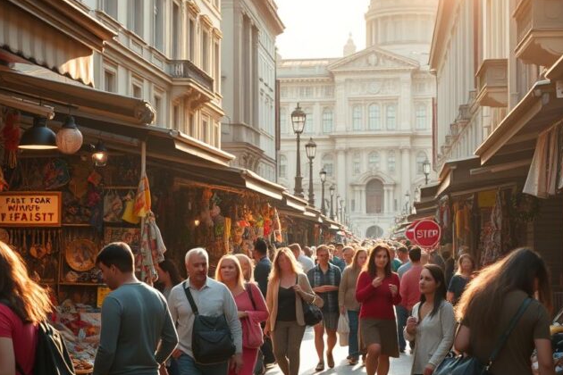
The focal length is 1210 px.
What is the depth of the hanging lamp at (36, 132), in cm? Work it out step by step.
Opposite edges: (17, 145), (57, 145)
Actual size ≈ 35.0 cm
Size in the image = 57 - 17 = 40 px
Distance from the camera = focal length · actual size / size in the image = 1210 · 35.0 / 40 = 1058.8 cm
